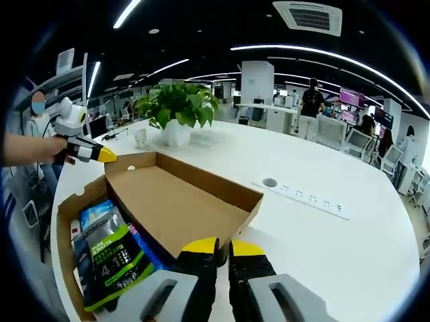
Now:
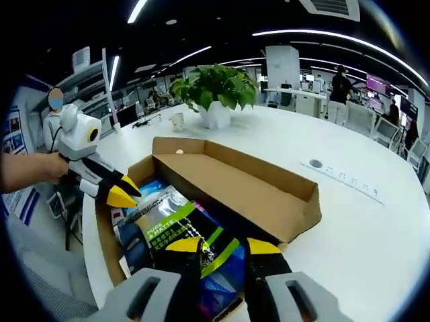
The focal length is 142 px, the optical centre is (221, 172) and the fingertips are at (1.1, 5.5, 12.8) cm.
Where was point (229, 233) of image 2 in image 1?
[148, 257]
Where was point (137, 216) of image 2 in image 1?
[88, 233]
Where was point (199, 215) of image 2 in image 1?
[130, 238]
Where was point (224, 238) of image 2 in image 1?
[144, 261]
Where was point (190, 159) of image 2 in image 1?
[140, 175]
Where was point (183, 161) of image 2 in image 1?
[132, 179]
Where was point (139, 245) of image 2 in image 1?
[86, 259]
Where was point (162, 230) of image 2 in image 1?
[103, 248]
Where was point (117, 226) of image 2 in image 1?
[73, 241]
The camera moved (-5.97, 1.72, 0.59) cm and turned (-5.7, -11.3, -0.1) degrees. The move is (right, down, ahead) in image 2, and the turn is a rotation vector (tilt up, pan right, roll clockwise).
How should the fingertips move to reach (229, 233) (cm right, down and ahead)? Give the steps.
Same point in image 1: (148, 257)
Lens distortion: too large to triangulate
Depth ≈ 13.7 cm
Right of the camera ≈ 0.9 cm
Down from the camera ≈ 6.3 cm
Offset = (right, down, depth) − fingertips = (0.9, 6.3, 13.7) − (1.1, 5.5, 12.8) = (-0.2, 0.8, 0.9) cm
Between the fingers? maybe
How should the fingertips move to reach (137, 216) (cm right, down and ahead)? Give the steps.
Same point in image 1: (88, 233)
Lens distortion: too large to triangulate
Depth ≈ 17.8 cm
Right of the camera ≈ -12.5 cm
Down from the camera ≈ 6.6 cm
Offset = (right, down, depth) − fingertips = (-12.5, 6.6, 17.8) − (1.1, 5.5, 12.8) = (-13.6, 1.1, 5.0) cm
Between the fingers? no
